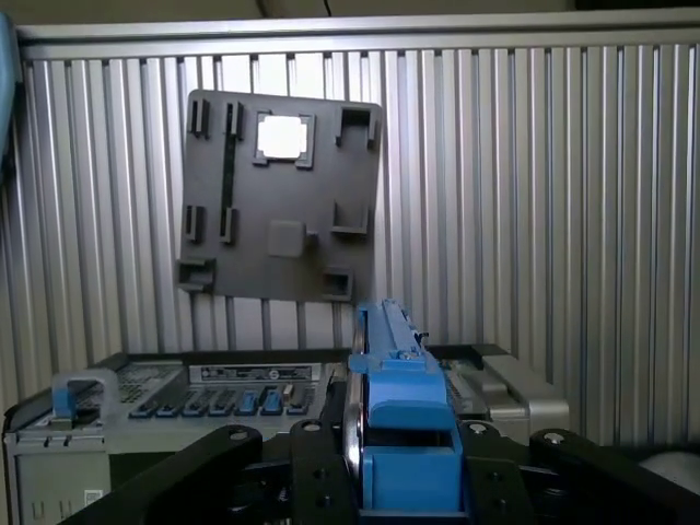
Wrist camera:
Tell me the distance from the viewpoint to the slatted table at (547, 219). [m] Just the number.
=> 0.473
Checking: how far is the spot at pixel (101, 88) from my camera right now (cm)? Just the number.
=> 45.5
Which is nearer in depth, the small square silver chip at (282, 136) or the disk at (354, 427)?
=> disk
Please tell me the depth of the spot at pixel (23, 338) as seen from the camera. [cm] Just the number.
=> 47.0
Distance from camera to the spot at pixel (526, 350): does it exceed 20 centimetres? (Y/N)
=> Y.
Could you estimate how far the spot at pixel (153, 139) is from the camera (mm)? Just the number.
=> 460
